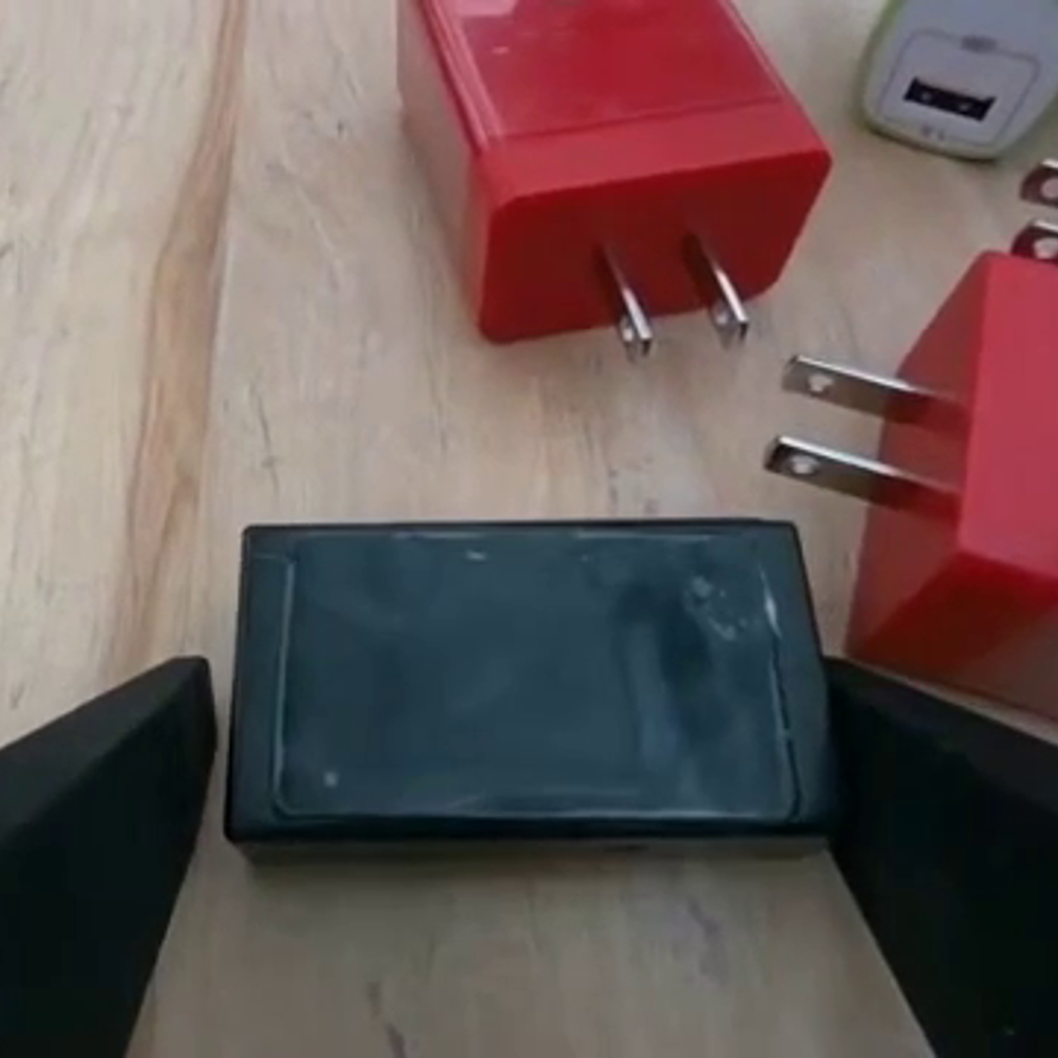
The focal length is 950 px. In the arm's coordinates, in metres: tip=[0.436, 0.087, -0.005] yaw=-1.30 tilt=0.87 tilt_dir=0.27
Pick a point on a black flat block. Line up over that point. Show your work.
Black flat block: at (527, 683)
Going straight down, the gripper lands at: (499, 691)
Error right in the picture: about 0.001 m
Error up in the picture: about -0.003 m
Picture right, in the arm's axes = (cos(yaw), sin(yaw)) = (cos(-1.30), sin(-1.30)) = (0.267, -0.964)
Picture up, in the arm's axes = (-sin(yaw), cos(yaw)) = (0.964, 0.267)
Move = error right * picture right + error up * picture up = 0.001 * (0.267, -0.964) + (-0.003) * (0.964, 0.267) = (-0.003, -0.002) m
New position = tip + move = (0.436, 0.087) + (-0.003, -0.002) = (0.433, 0.085) m
Length of the move = sqrt((-0.003)^2 + (-0.002)^2) = 0.004 m
Lined up already (within 0.02 m)? 0.004 < 0.02, so yes
